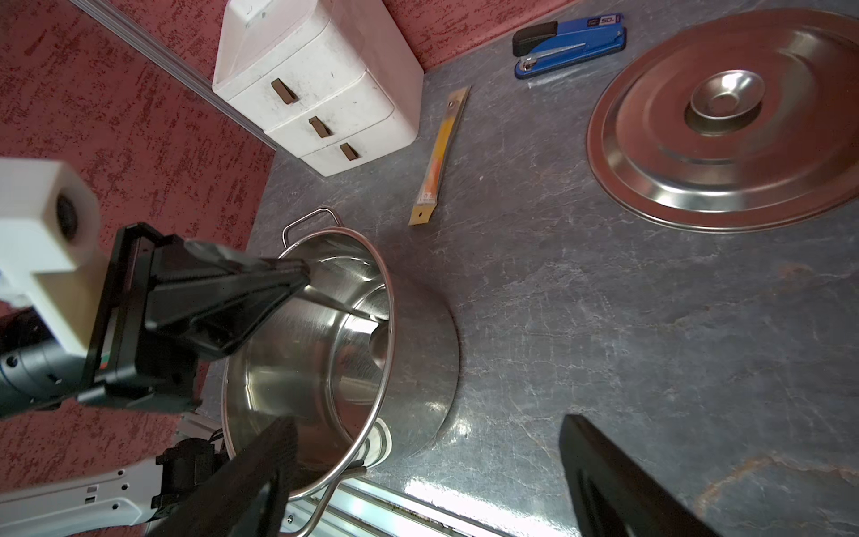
**Which is in closer range of the fingertips, the lid at 723,131 or the handle at 320,508?**
The handle is closer.

